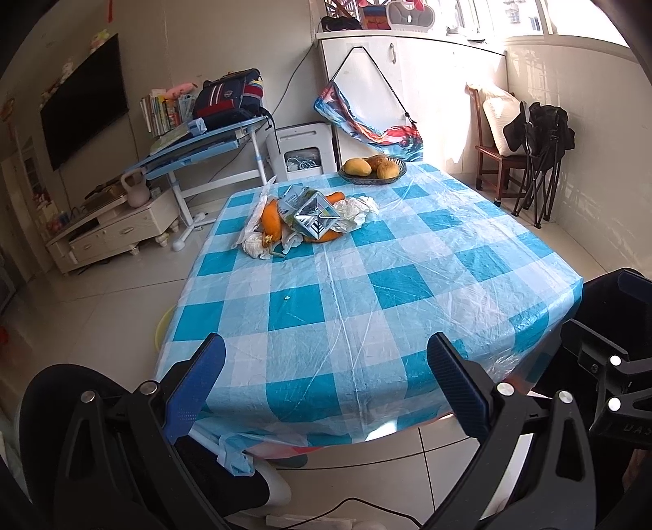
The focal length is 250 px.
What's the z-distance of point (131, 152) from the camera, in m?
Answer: 1.32 m.
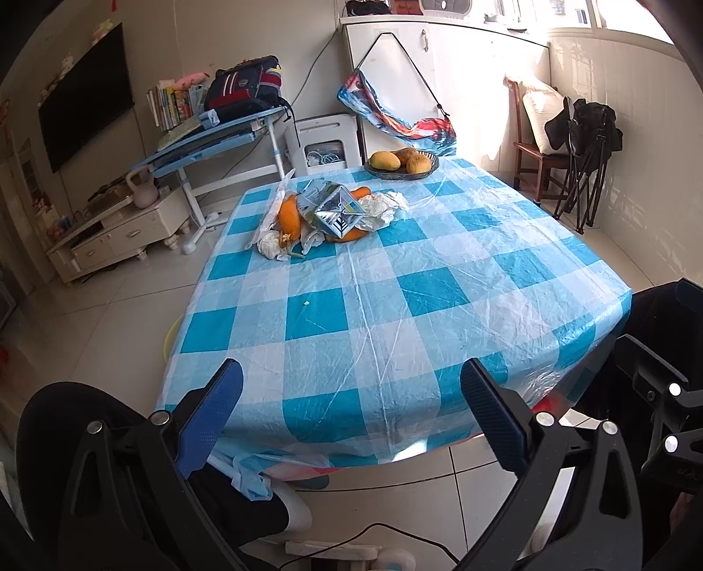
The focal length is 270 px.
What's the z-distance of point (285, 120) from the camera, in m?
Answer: 1.10 m.
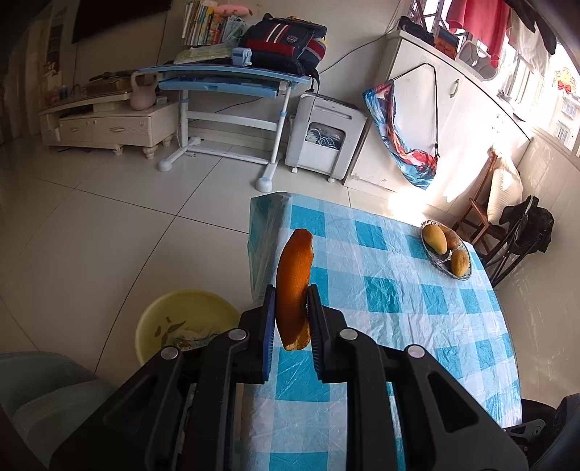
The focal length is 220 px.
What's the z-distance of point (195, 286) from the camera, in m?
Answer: 0.68 m.
